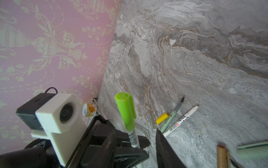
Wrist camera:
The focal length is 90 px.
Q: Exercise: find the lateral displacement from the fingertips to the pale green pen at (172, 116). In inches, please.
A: right: 3.9 inches
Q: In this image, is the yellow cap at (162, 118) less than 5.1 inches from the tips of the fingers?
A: no
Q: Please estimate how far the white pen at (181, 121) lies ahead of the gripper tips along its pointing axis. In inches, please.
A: 4.0 inches
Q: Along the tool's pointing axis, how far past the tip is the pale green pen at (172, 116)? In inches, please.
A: 4.6 inches
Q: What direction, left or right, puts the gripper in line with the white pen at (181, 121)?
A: right
